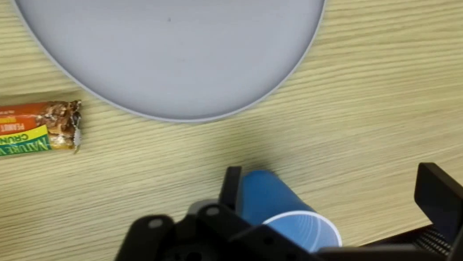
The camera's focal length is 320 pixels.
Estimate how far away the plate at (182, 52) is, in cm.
27.9
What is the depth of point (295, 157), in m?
0.368
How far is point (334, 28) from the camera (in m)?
0.330
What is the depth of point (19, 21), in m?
0.261
